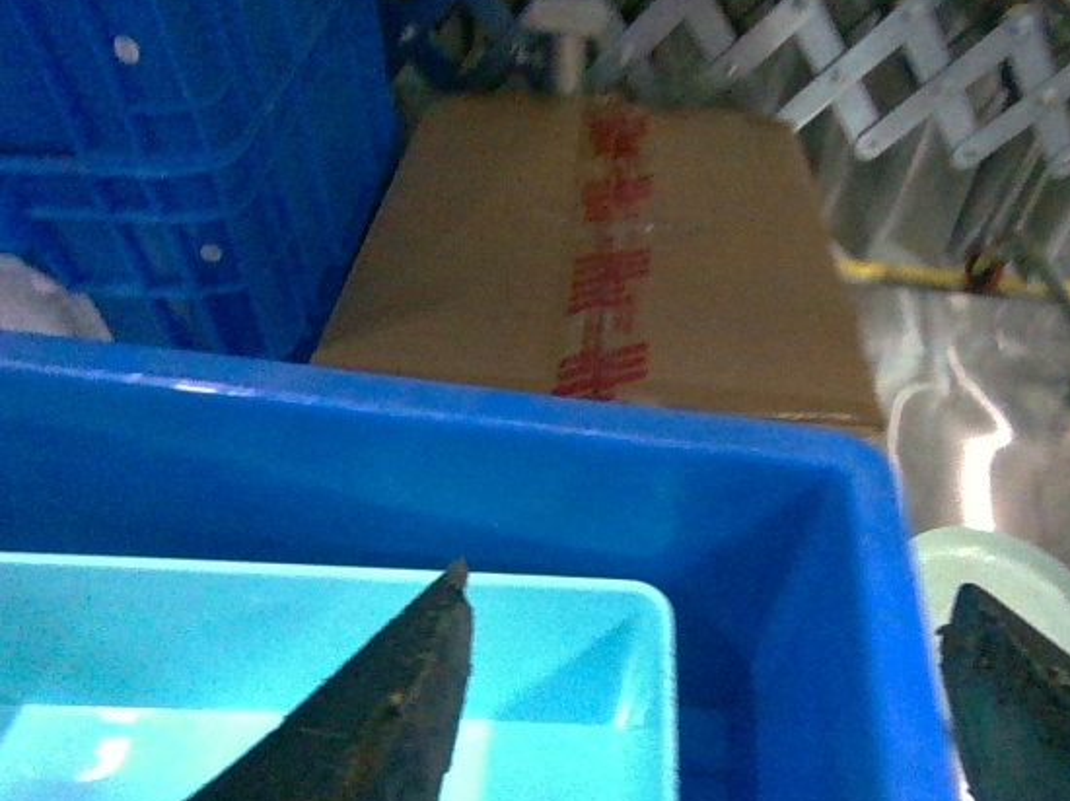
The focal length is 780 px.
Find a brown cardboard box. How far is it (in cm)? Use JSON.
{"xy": [685, 280], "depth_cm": 64.4}
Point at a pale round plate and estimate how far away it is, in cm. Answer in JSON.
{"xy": [1004, 564], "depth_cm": 68.2}
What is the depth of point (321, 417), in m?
0.251
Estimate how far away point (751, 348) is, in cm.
59.4
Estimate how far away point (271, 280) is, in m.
0.498
